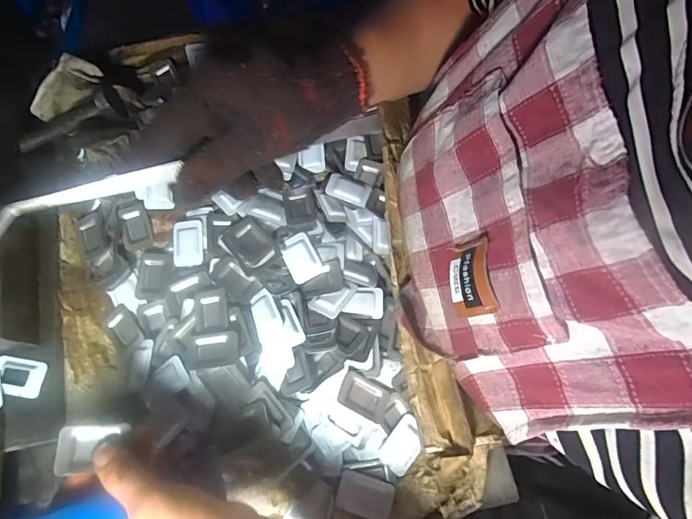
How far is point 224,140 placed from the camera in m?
0.255

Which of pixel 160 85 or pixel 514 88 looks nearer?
pixel 514 88

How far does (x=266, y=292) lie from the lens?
325mm

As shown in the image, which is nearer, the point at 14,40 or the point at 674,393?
the point at 674,393

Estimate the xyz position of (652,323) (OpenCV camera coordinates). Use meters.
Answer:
(0.127, 0.027, 0.188)

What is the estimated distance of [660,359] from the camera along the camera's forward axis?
194 mm

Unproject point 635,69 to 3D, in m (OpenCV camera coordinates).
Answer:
(0.124, -0.082, 0.193)

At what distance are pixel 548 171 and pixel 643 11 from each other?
7.3 centimetres

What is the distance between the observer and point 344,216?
1.197 ft

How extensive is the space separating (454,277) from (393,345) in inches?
4.07

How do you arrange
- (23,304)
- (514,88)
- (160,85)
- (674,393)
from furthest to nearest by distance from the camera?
(160,85) > (23,304) > (514,88) > (674,393)

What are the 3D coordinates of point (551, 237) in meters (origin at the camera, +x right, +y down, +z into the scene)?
(0.098, -0.011, 0.211)

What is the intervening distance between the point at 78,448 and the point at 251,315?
0.141 meters

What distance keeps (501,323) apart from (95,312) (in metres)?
0.307

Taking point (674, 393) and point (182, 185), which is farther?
point (182, 185)

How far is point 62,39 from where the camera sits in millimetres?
1223

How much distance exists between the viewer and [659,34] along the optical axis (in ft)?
0.613

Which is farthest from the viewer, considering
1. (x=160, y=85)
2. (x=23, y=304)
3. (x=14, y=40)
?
(x=14, y=40)

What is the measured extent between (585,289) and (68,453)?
0.290 metres

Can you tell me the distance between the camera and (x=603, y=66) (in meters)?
0.196

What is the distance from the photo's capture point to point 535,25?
0.745ft

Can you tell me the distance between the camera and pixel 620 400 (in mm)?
205
